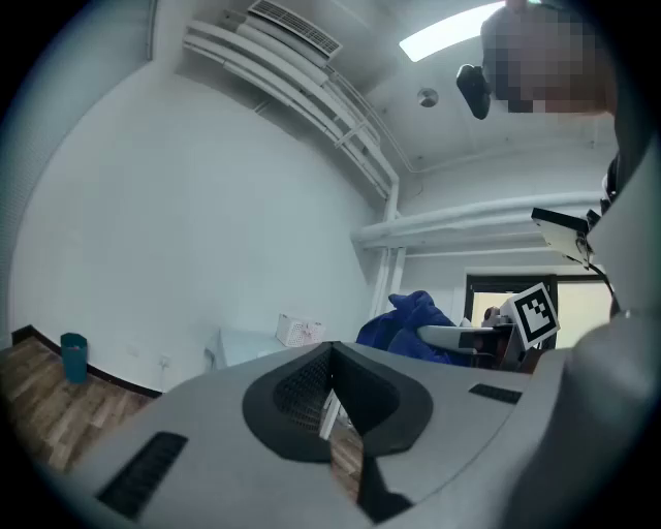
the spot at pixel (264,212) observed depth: 47.8 inches
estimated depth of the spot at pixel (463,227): 40.4 inches
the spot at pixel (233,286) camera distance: 41.6 inches
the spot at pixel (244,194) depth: 43.4 inches
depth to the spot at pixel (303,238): 56.9 inches
